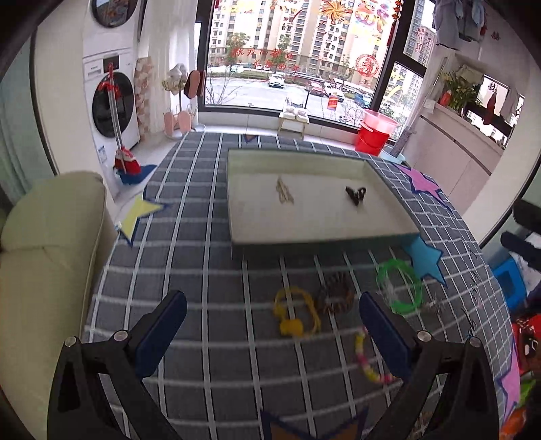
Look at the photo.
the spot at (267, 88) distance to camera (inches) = 65.1
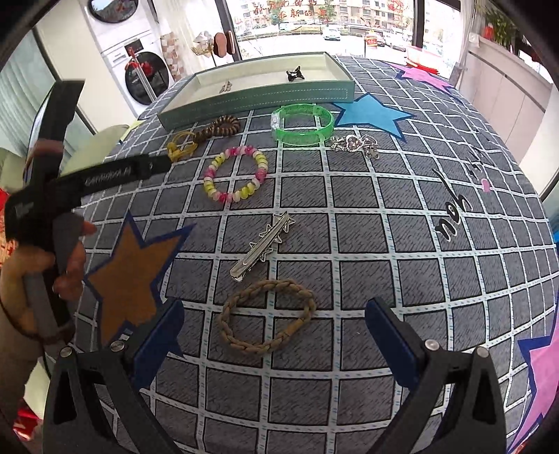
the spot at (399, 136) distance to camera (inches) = 7.7
